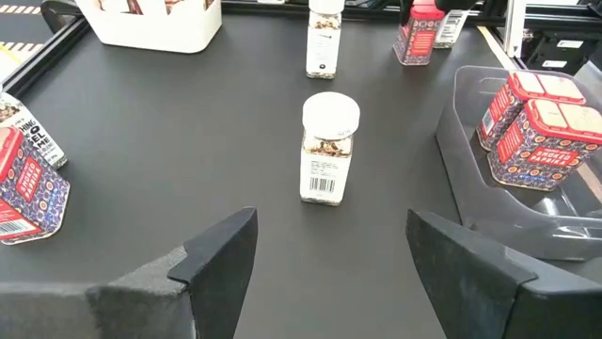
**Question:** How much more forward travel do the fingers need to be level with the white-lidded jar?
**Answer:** 14 cm

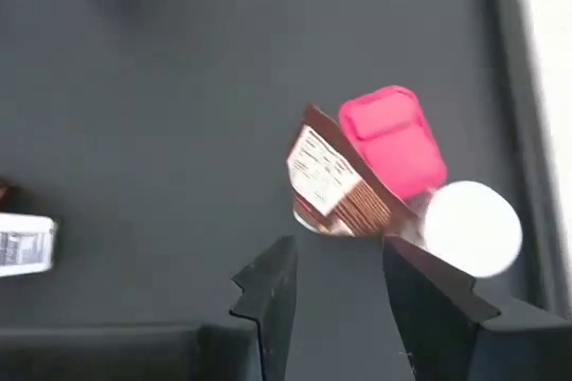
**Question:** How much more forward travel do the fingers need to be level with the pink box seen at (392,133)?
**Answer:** 11 cm

